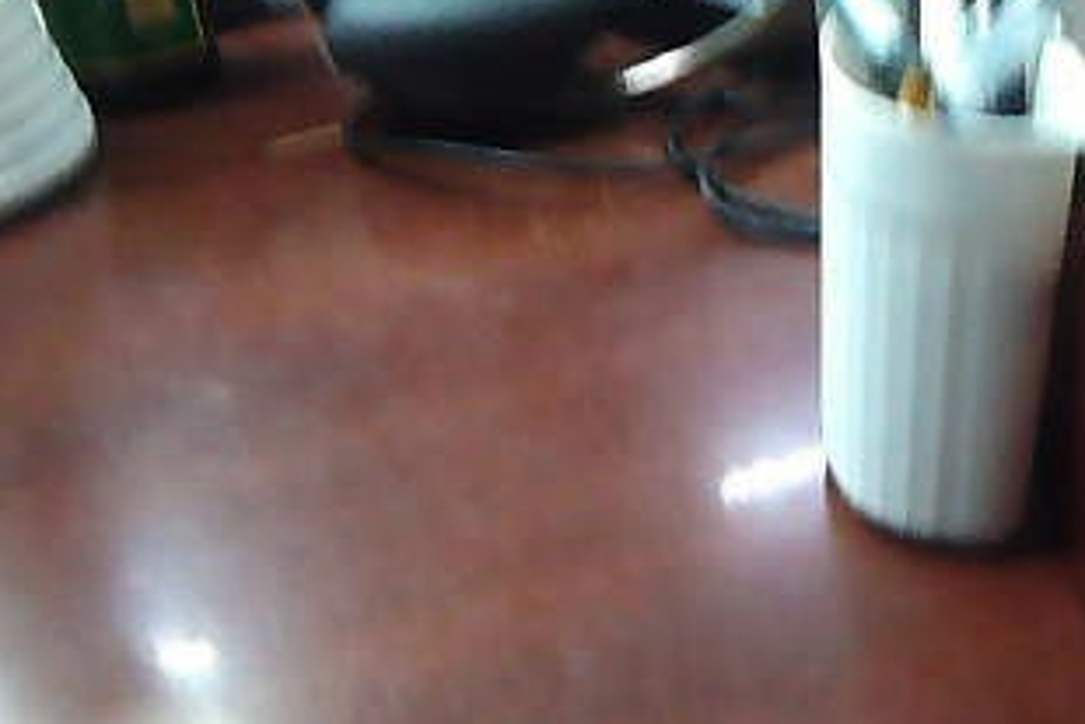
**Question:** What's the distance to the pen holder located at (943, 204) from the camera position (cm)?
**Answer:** About 30.5 centimeters.

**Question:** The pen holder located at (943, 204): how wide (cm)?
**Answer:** About 4.9 centimeters.

